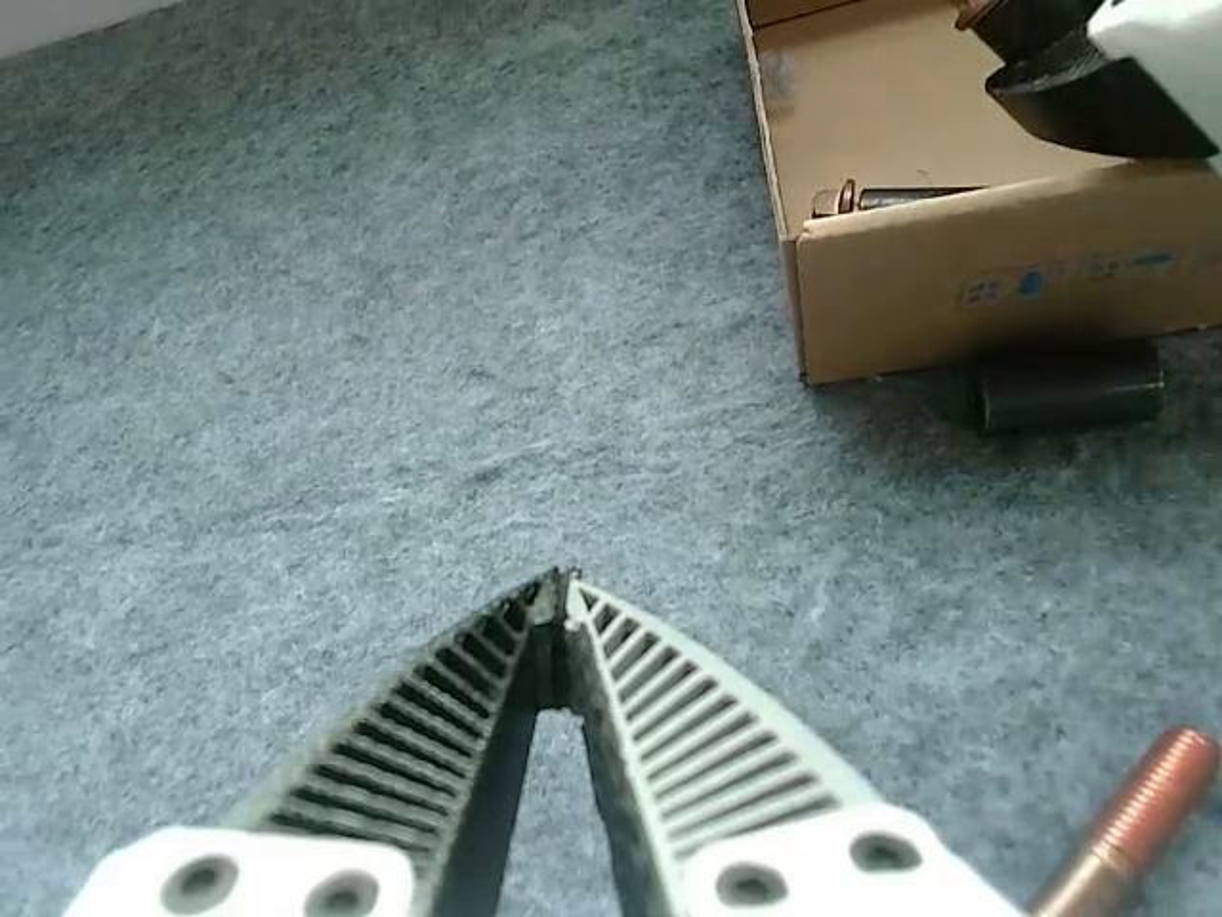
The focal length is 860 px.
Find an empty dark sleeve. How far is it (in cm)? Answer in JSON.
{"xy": [1070, 392], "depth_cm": 17.6}
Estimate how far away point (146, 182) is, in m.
0.336
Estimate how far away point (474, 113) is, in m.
0.303
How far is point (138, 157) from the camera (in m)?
0.347
